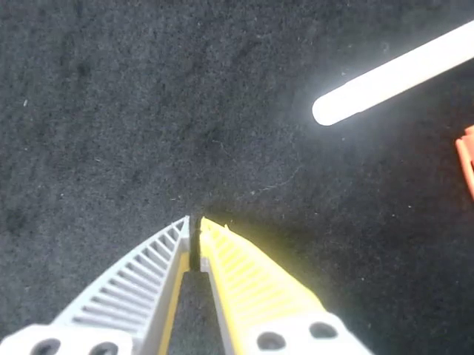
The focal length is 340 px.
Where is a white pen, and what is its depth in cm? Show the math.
Pixel: (393, 78)
Endpoints: (390, 61), (404, 90)
Span in pixels = √((404 − 390)² + (90 − 61)²) = 32 px
True span ≈ 1.3 cm
Distance from the camera = focal length × true span ÷ span in pixels = 340 × 1.3 ÷ 32 = 13.8 cm
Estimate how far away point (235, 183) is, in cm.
14.7
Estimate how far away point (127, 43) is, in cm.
15.4
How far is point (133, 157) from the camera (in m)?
0.15
